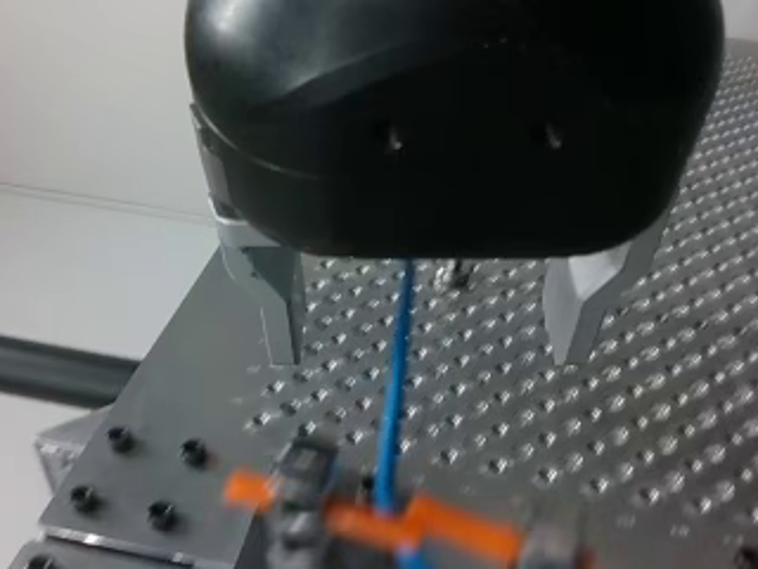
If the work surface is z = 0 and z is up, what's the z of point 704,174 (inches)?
0
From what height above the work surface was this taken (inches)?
9
